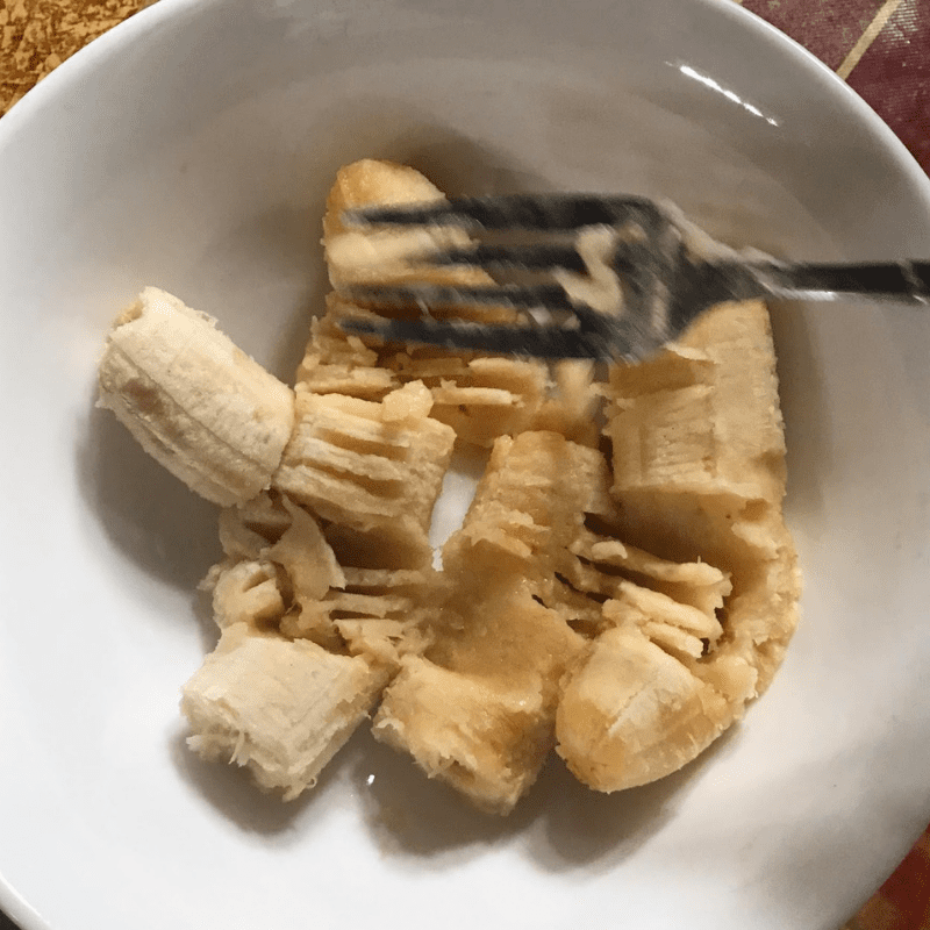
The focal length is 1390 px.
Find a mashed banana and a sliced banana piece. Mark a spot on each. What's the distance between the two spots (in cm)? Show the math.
Mashed banana: pixel (531, 562), depth ≈ 28.4 cm
Sliced banana piece: pixel (194, 399), depth ≈ 27.0 cm
Difference across the image ≈ 7.4 cm
Depth difference = 28.4 - 27.0 = 1.4 cm
Straight-line distance = √(difference across the image² + depth difference²) = √(7.4² + 1.4²) = 7.5 cm
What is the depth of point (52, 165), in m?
0.261
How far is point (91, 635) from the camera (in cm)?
26.8
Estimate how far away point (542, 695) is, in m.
0.271
